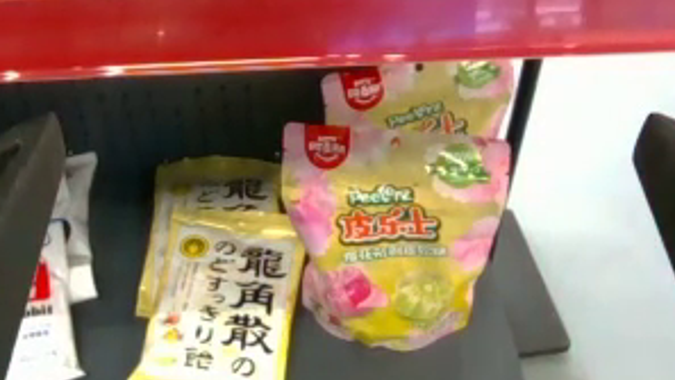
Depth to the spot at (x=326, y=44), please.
32.3 cm.
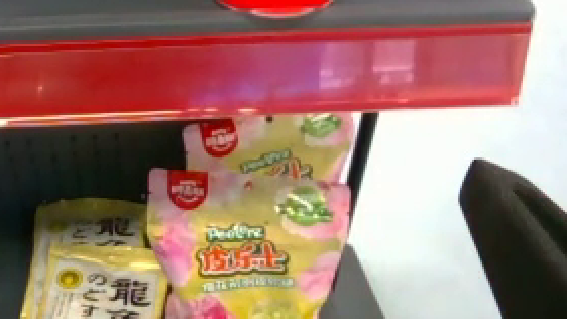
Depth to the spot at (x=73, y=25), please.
30.9 cm.
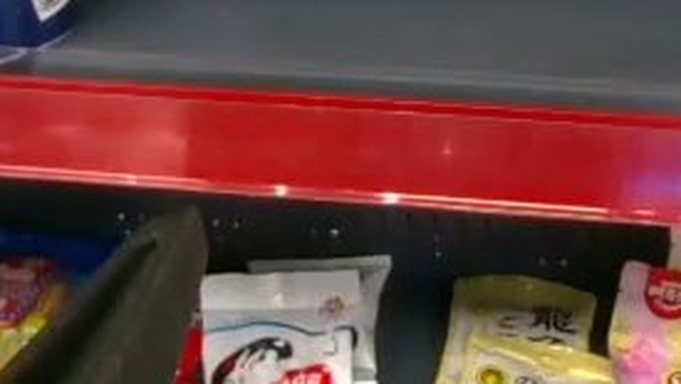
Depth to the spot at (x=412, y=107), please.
29.7 cm.
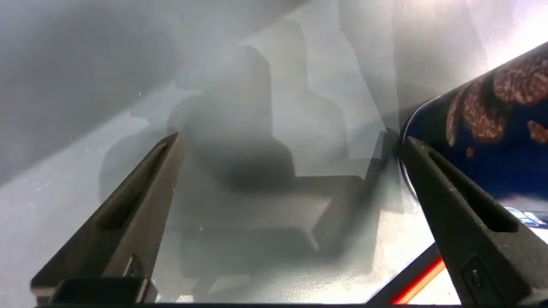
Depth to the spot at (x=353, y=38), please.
15.5 cm.
